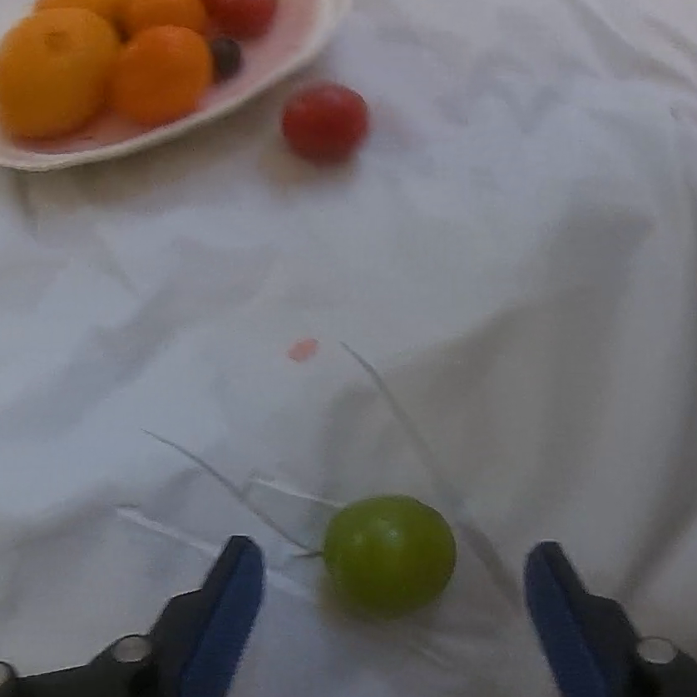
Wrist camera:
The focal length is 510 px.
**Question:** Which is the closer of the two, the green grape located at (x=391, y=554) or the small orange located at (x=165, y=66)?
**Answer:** The green grape

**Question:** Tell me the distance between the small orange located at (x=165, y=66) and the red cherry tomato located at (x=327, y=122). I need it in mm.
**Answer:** 71 millimetres

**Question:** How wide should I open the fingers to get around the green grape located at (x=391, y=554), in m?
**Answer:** 0.031 metres

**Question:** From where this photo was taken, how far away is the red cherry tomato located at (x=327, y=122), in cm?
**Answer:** 16.0 centimetres

